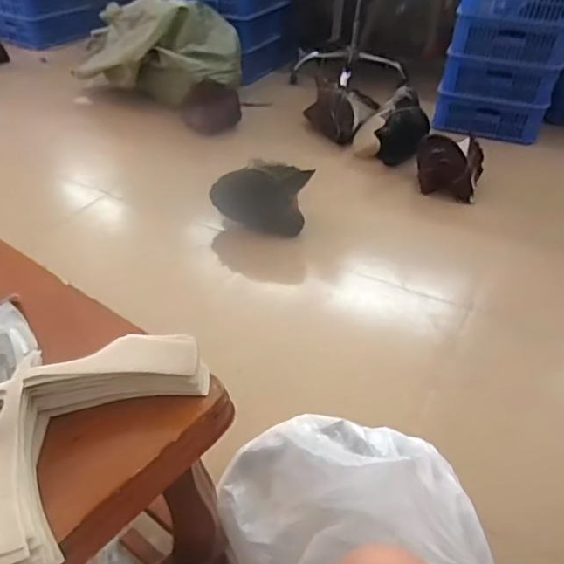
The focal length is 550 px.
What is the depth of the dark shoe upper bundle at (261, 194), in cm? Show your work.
Opposite edges: (208, 195), (302, 213)
Actual size ≈ 27.9 cm
Size in the image = sqrt((302 - 208)^2 + (213 - 195)^2) = 96 px
Distance from the camera = focal length * actual size / size in the image = 550 * 27.9 / 96 = 159.8 cm
